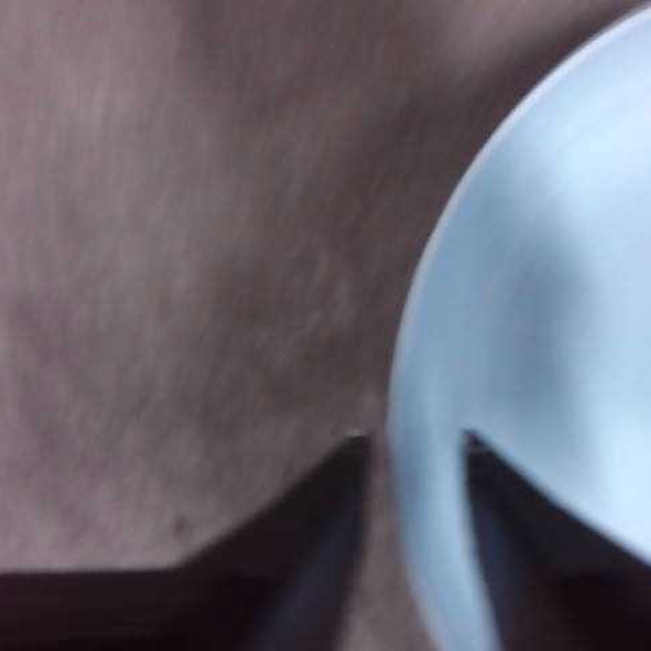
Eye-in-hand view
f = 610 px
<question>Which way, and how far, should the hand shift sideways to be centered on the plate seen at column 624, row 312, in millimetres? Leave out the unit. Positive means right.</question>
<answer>+52</answer>
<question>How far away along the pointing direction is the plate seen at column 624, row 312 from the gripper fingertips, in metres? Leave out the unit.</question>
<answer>0.042</answer>
